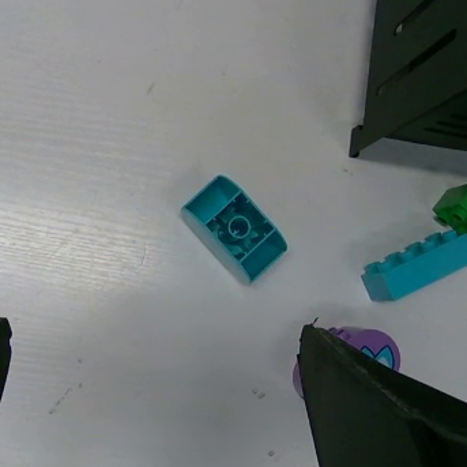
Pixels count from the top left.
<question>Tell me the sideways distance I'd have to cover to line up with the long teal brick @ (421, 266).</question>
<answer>Right 0.160 m.</answer>
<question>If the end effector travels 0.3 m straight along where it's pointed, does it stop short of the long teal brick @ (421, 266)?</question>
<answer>No.</answer>
